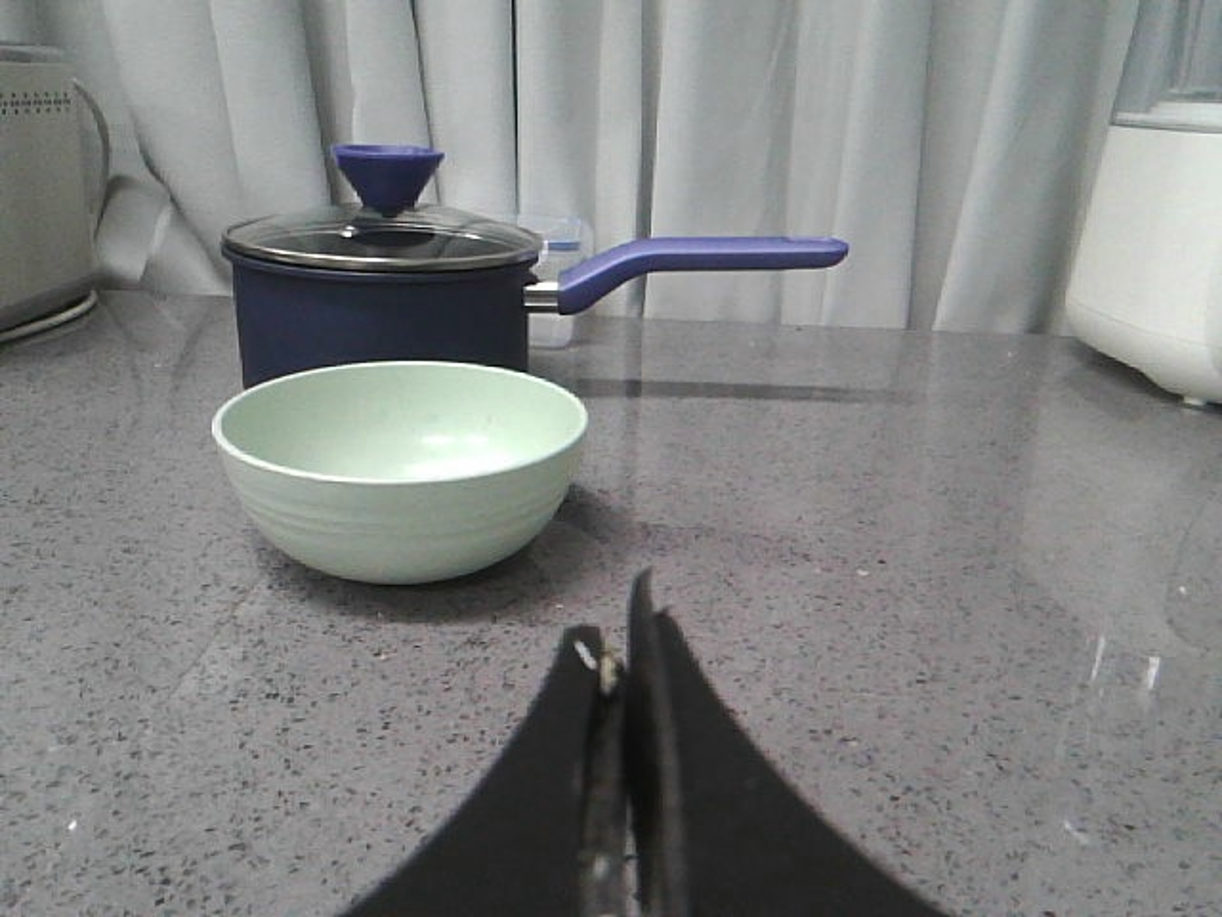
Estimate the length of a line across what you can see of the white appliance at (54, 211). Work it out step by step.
True span: about 18.0 cm
Opposite edges: (54, 48), (54, 323)
Span in the image = 323 - 48 = 275 px
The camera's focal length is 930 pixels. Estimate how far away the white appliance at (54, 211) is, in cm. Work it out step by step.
Distance from the camera = focal length * true span / span in the image = 930 * 18.0 / 275 = 60.9 cm
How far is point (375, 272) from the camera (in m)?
0.45
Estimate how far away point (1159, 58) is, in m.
0.67
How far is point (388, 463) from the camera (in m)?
0.40
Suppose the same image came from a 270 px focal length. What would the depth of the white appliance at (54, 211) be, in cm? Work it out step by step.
Distance from the camera = focal length * true span / span in the image = 270 * 18.0 / 275 = 17.7 cm
